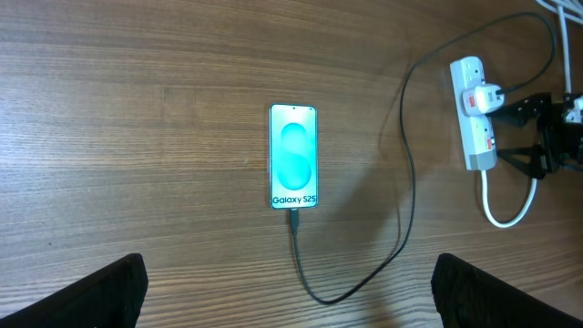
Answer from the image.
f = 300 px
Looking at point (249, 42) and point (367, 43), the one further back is point (367, 43).
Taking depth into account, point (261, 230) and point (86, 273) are 20.9 centimeters apart.
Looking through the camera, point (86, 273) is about 33.1 centimeters away.
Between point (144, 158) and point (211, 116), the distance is 9.7 centimeters.
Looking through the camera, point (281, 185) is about 41.1 centimeters away.
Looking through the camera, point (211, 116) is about 38.7 centimeters away.
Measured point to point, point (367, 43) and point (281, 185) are 27.4 centimeters apart.
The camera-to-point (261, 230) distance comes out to 40.6 centimeters.
